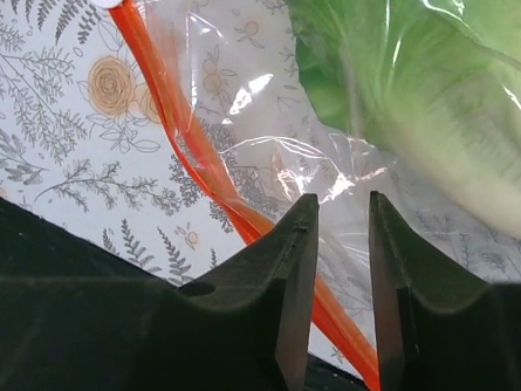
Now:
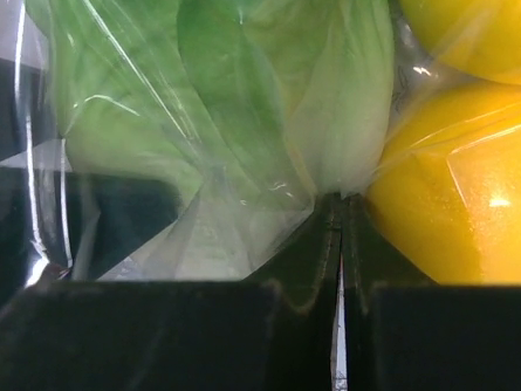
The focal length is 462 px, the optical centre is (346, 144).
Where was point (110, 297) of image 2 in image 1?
on the gripper
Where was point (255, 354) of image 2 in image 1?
on the gripper
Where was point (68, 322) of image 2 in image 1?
on the gripper
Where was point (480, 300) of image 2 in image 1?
on the gripper
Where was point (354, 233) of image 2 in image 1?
on the gripper
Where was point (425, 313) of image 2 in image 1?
on the gripper
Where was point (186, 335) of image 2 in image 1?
on the gripper
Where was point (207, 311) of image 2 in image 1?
on the gripper
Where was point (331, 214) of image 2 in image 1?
on the gripper
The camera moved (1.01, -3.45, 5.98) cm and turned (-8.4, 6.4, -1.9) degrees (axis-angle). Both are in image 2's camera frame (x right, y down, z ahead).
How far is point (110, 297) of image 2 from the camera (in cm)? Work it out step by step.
In image 1: it moves with the camera, so can't triangulate
Depth by eye ≈ 3.4 cm
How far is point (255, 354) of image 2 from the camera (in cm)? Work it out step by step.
In image 1: it moves with the camera, so can't triangulate
Depth by eye ≈ 3.2 cm
